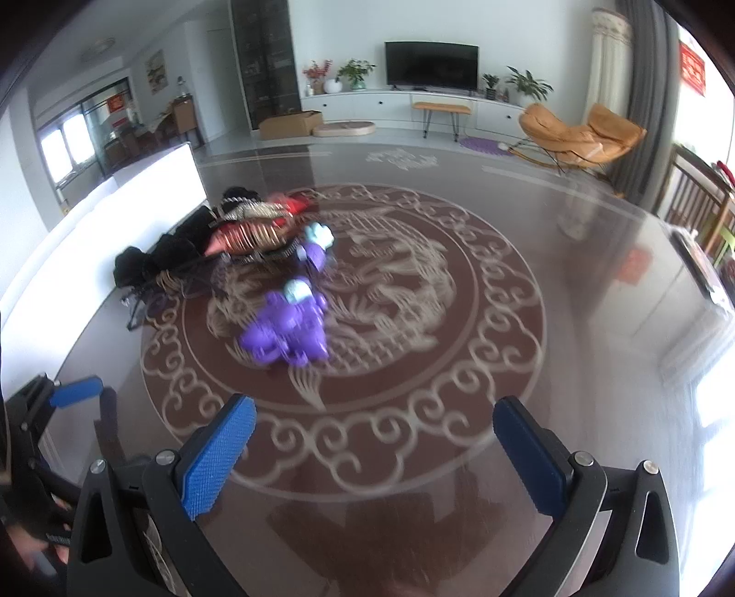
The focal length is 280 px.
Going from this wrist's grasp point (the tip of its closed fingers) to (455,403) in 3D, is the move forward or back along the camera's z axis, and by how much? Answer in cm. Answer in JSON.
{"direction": "forward", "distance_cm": 2.0}

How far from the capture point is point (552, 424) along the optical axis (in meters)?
0.133

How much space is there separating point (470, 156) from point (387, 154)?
5.57 inches

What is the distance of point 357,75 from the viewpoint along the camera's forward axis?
2087mm

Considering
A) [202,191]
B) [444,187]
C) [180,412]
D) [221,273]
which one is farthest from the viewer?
[202,191]

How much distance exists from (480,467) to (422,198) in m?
0.276

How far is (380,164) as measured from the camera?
14.90 inches

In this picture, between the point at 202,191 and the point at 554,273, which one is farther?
the point at 202,191

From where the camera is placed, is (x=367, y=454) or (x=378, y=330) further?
(x=378, y=330)

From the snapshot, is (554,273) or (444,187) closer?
(554,273)

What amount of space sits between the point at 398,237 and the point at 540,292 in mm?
134

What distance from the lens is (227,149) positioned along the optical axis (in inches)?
103.04

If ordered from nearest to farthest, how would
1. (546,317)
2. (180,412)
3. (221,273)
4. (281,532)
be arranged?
(281,532), (180,412), (546,317), (221,273)

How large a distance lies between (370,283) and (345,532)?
16.9 cm

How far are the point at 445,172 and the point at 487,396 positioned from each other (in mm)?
323

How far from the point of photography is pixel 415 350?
0.572 ft

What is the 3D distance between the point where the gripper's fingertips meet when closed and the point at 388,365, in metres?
0.041

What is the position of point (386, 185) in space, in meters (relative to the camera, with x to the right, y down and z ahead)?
(0.017, -0.161, 0.326)

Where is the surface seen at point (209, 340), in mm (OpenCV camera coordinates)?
(-123, 19, 188)

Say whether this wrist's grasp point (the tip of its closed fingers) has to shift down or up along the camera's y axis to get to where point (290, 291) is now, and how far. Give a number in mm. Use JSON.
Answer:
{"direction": "up", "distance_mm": 52}

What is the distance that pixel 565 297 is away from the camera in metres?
0.195

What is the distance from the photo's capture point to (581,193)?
330 mm

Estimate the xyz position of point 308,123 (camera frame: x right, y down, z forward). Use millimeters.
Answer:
(-631, -1909, 2296)

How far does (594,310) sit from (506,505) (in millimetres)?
172

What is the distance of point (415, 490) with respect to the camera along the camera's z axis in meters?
0.121

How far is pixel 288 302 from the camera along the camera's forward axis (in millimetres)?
181

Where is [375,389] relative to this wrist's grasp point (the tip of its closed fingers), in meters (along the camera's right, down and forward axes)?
(0.001, 0.006, 0.030)
